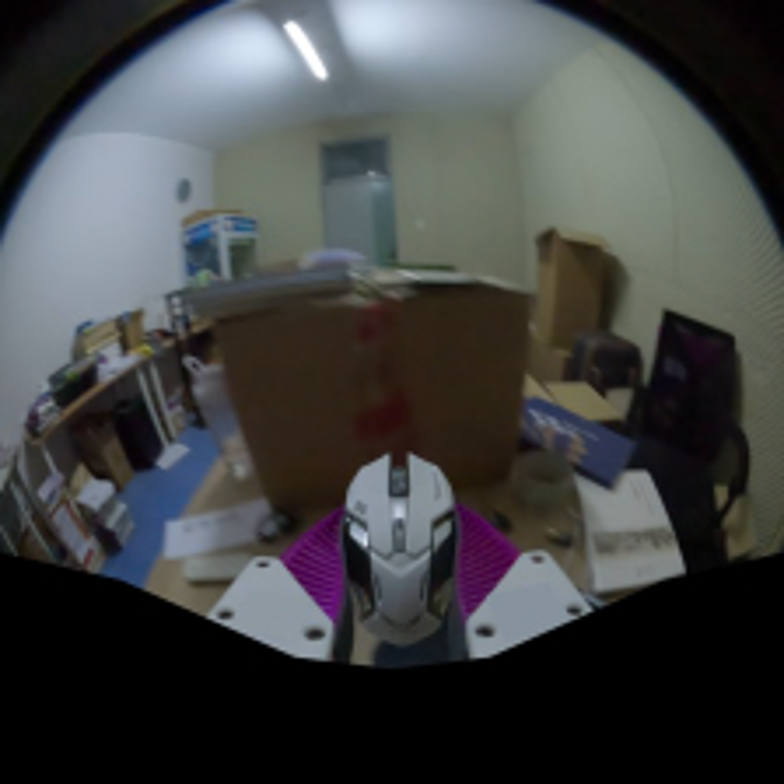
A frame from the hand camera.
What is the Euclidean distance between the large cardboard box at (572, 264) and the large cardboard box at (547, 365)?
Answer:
roughly 73.4 centimeters
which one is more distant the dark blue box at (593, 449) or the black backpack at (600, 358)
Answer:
the black backpack
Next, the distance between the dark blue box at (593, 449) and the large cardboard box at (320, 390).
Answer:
roughly 49.9 centimeters
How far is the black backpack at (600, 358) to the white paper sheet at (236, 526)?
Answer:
roughly 176.0 centimeters
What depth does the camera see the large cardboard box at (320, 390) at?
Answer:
roughly 37.2 centimeters
